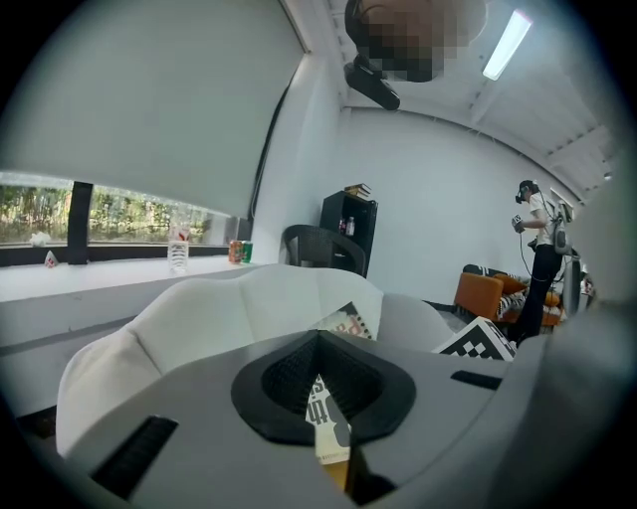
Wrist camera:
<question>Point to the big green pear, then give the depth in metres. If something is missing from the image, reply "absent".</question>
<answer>absent</answer>
<question>Which of the spot at pixel (411, 320) and the spot at pixel (315, 206) is the camera farther from?</question>
<answer>The spot at pixel (315, 206).</answer>
<question>Identify whichever of the spot at pixel (438, 230) and the spot at pixel (267, 199) lies farther from the camera.</question>
<answer>The spot at pixel (438, 230).</answer>
